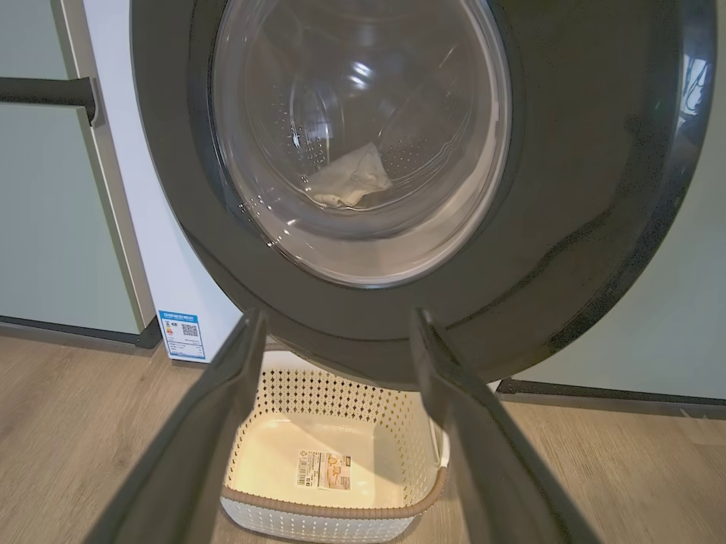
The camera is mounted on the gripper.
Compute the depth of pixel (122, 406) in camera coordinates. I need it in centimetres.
Approximately 61.4 centimetres
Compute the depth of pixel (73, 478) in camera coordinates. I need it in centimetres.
Approximately 51.2 centimetres
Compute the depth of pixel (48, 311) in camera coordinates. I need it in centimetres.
Approximately 61.1 centimetres
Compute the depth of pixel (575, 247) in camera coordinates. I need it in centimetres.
Approximately 23.4 centimetres
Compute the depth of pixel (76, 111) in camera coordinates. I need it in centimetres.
Approximately 40.7 centimetres
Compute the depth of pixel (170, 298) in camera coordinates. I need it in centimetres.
Approximately 57.5 centimetres
